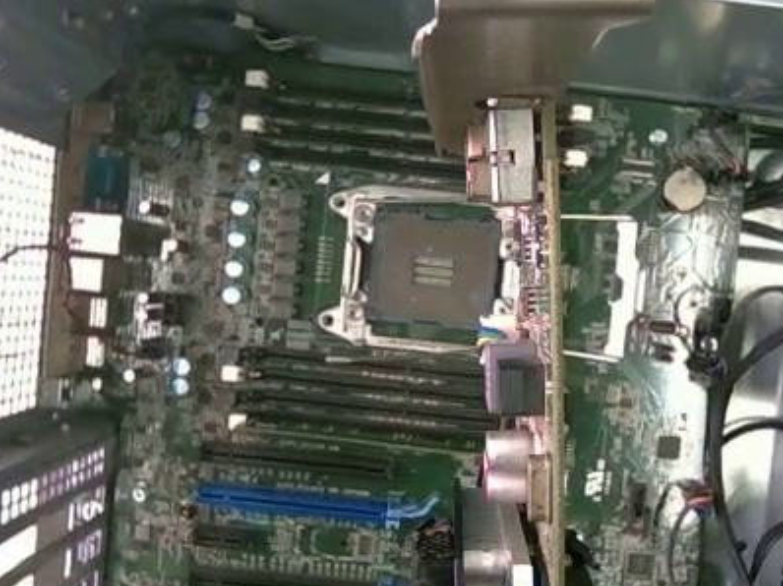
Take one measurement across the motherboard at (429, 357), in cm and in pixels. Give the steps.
Real size ≈ 29.1 cm
Edge pixels: (87, 364), (712, 352)
Size in the image = √((712 − 87)² + (364 − 352)²) = 625 px
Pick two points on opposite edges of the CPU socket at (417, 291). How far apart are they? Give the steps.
Real size ≈ 7.4 cm
Edge pixels: (412, 349), (428, 192)
Size in the image = √((428 − 412)² + (349 − 192)²) = 158 px
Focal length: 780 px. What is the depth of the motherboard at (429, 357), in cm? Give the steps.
Depth = focal length × real size / size in the image = 780 × 29.1 / 625 = 36.3 cm
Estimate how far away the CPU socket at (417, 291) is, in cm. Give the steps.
Depth = focal length × real size / size in the image = 780 × 7.4 / 158 = 36.5 cm
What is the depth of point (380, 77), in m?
0.36
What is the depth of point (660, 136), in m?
0.36
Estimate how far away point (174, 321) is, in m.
0.36
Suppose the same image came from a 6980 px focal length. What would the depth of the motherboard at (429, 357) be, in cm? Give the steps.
Depth = focal length × real size / size in the image = 6980 × 29.1 / 625 = 325.0 cm
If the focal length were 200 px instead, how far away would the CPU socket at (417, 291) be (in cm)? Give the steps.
Depth = focal length × real size / size in the image = 200 × 7.4 / 158 = 9.4 cm
